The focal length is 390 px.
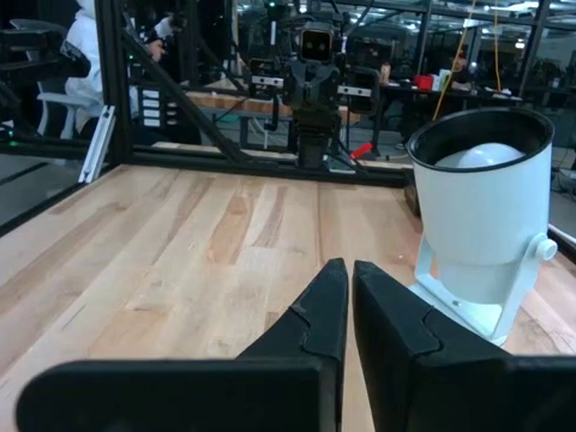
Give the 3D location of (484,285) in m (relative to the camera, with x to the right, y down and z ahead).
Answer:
(0.174, 0.061, 0.332)

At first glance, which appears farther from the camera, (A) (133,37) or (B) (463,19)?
(B) (463,19)

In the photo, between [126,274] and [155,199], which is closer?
[126,274]

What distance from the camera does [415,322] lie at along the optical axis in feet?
0.223

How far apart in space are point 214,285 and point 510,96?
361.6 cm

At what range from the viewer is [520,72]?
11.030 ft

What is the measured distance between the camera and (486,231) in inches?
11.36

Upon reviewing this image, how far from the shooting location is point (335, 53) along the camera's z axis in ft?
1.830

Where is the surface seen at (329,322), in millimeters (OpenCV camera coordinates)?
(8, 19, 69)

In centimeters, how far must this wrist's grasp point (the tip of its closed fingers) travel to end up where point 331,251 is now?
39.5

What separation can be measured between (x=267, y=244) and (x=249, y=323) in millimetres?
158

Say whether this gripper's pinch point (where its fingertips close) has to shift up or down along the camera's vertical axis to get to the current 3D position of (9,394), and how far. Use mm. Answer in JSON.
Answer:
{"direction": "down", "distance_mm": 103}

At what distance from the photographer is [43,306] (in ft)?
1.206

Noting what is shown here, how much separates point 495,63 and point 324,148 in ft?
11.216

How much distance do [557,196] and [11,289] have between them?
13.772ft

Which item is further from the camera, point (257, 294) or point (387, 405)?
point (257, 294)

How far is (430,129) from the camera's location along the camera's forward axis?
340mm

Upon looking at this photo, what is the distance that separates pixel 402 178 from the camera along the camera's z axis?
0.756 metres

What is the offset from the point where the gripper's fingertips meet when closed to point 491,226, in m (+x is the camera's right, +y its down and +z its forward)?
(0.135, -0.011, 0.177)

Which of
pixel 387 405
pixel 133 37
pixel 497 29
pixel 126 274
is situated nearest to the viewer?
pixel 387 405

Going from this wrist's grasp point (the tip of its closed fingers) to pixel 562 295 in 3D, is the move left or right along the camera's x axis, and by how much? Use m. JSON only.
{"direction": "right", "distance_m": 0.301}

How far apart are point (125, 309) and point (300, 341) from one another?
35.1cm

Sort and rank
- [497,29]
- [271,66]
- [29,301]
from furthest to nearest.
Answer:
[497,29], [271,66], [29,301]

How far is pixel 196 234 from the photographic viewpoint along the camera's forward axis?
520 millimetres

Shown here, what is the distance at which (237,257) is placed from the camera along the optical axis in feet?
1.543

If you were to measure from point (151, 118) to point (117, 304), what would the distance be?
154.1cm

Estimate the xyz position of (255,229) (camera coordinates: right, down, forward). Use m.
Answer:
(-0.044, 0.019, 0.542)
